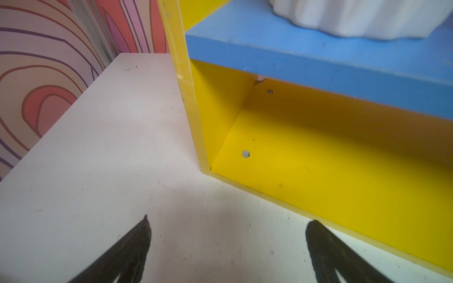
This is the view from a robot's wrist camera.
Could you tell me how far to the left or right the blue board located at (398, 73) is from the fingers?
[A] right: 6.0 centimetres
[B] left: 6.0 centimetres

[A]

